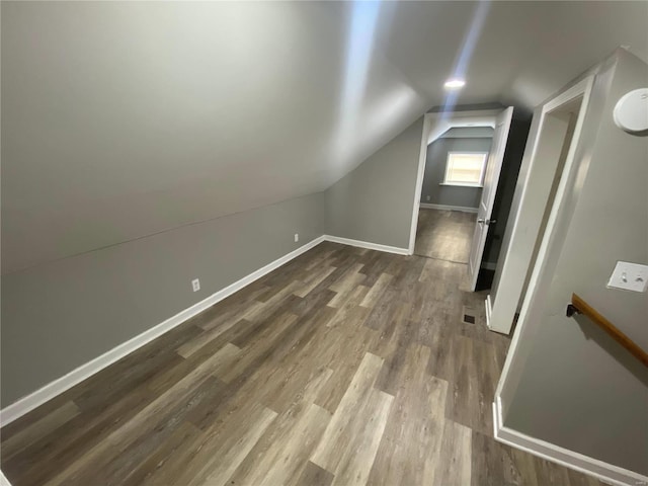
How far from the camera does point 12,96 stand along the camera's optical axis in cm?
69

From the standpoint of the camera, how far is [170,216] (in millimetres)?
1888

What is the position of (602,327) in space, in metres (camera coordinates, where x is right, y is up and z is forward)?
(1.19, -0.36, 1.07)

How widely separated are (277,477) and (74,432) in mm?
1225

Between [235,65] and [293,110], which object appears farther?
[293,110]

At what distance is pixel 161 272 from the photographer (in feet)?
6.95

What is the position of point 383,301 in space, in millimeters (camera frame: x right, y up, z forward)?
(650, -639, 2752)

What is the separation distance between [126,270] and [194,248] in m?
0.56

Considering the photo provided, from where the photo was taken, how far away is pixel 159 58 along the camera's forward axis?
82 centimetres

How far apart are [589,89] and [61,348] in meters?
3.28

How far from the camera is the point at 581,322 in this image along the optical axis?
1.17 m

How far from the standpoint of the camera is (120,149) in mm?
1056

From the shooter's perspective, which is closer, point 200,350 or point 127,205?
point 127,205

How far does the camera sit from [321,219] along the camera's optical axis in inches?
170

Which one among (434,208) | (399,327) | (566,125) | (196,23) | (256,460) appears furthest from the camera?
(434,208)

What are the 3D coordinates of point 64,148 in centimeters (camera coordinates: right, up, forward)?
(-94, 34, 91)

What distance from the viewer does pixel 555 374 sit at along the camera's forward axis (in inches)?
49.6

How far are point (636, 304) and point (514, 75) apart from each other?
160 centimetres

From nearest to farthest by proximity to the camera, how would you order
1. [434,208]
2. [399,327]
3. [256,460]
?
[256,460] → [399,327] → [434,208]

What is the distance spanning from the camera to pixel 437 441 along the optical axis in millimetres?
1433

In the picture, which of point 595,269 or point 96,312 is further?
point 96,312

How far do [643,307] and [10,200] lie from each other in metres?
2.61

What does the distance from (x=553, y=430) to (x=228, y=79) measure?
2353 millimetres
